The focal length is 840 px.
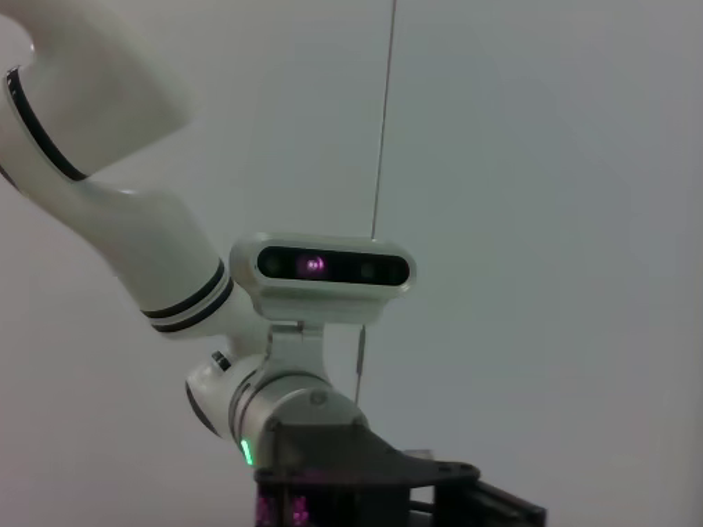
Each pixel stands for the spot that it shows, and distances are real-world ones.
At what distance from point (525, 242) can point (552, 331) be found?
0.280 ft

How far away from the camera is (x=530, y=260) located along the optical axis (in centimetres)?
75.8

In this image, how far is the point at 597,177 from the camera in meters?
0.76

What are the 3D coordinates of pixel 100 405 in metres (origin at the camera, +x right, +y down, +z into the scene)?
(-0.214, 0.122, 0.733)

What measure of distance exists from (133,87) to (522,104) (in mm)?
453

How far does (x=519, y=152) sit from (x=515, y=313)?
14.6 centimetres

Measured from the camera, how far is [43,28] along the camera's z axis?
1.212ft

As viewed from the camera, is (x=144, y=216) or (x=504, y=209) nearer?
(x=144, y=216)

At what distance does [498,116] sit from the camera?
29.65 inches

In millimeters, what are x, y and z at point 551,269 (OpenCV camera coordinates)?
(183, 5, 760)

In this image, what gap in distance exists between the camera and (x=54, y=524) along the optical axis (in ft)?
2.41

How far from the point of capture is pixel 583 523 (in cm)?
76.4

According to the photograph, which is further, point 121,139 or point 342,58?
point 342,58

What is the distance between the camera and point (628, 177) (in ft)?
2.52

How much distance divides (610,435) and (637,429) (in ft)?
0.08

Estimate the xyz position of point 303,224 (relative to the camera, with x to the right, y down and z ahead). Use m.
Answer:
(-0.042, -0.034, 0.739)

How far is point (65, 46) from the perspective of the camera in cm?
37.4

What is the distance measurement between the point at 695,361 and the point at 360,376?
31.4 centimetres

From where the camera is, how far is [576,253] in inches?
30.01

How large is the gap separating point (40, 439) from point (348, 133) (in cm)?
37.0
